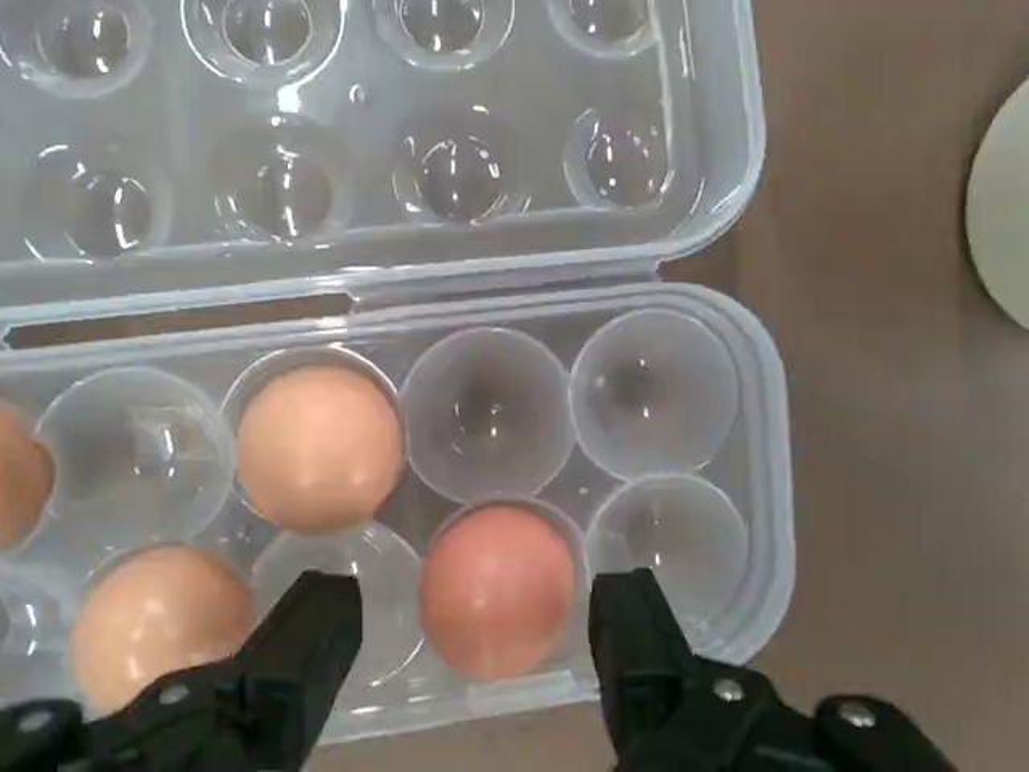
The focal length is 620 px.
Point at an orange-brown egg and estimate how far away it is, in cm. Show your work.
Position in the image: (319, 443)
Opposite edges: (319, 365), (319, 533)
Apparent size = 533 - 365 = 168 px
True size: about 4.2 cm
Distance = focal length * true size / apparent size = 620 * 4.2 / 168 = 15.5 cm
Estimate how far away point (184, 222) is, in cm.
16.5
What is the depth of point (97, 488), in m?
0.170
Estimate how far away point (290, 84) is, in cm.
16.7
